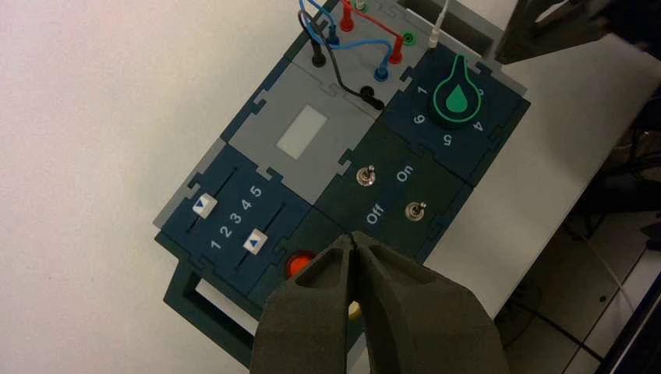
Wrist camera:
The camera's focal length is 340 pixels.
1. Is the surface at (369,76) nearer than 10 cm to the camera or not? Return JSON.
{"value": false}
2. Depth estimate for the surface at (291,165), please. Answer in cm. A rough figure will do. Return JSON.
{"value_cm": 31}
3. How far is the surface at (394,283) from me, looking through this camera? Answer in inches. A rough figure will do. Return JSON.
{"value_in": 4}
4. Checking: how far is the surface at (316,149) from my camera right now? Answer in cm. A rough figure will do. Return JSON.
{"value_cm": 32}
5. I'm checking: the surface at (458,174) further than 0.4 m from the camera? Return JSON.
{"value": false}
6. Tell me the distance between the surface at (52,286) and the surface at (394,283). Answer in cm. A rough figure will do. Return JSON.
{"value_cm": 47}
